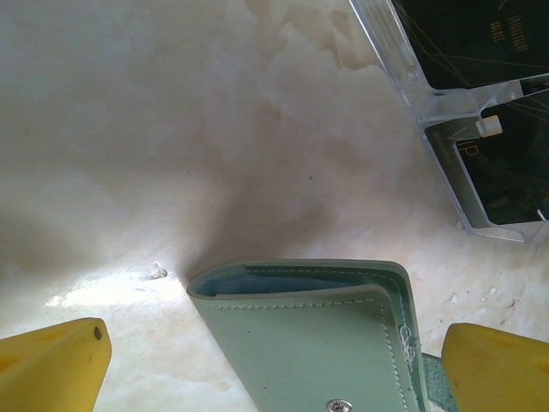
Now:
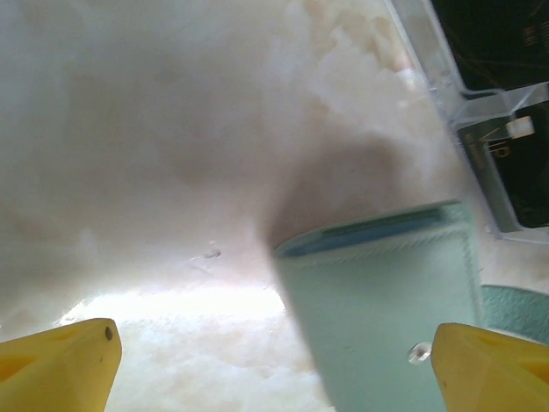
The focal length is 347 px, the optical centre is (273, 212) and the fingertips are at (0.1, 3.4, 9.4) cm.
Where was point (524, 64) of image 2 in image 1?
[493, 60]
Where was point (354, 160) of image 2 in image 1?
[311, 167]
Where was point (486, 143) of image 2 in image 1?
[454, 142]
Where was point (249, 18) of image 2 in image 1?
[182, 18]
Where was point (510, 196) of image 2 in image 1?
[480, 193]
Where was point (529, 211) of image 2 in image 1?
[499, 208]
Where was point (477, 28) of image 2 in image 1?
[442, 21]
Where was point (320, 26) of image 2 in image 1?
[267, 24]
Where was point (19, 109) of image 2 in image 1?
out of view
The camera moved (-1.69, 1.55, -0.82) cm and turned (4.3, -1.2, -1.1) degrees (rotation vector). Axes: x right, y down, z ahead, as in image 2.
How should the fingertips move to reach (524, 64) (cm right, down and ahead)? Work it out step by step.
In image 1: (493, 60)
Lens distortion: small
Corrected for the turn = (493, 60) rotated by (-4.3, 1.2, 1.1) degrees = (499, 92)
Shift in y = 92 - 64 = 28 px
Pixels from centre = 92 - 212 = -120 px
Depth = (focal length × move down - pixels from centre × move ahead) / shift = (347 × 1.55 - (-120) × (-0.82)) / 28 = (537.85 - 98.4) / 28 = 439.45 / 28 = 15.7 cm
Right of the camera ≈ 11.5 cm
Down from the camera ≈ -6.8 cm
From the fingertips = (right, down, depth) - fingertips = (11.5, -6.8, 15.7) - (0.1, 3.4, 9.4) = (11.4, -10.2, 6.3) cm
Would the fingertips close on that exact spot? no
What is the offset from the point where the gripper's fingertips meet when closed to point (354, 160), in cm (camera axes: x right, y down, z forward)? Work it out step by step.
In image 1: (311, 167)
Lens distortion: small
Corrected for the turn = (311, 167) rotated by (-4.3, 1.2, 1.1) degrees = (319, 194)
Shift in x = 319 - 354 = -35 px
Pixels from centre = 319 - 273 = 46 px
Depth = (focal length × move right - pixels from centre × move ahead) / shift = (347 × (-1.69) - 46 × (-0.82)) / (-35) = (-586.43 - (-37.72)) / (-35) = -548.71 / (-35) = 15.7 cm
Right of the camera = (x - centre x) × depth / focal length = (354 - 273) × 15.7 / 347 = 3.7 cm
Down from the camera = (y - centre y) × depth / focal length = (160 - 212) × 15.7 / 347 = -2.4 cm
From the fingertips = (right, down, depth) - fingertips = (3.7, -2.4, 15.7) - (0.1, 3.4, 9.4) = (3.6, -5.8, 6.3) cm
Would the fingertips close on that exact spot? no
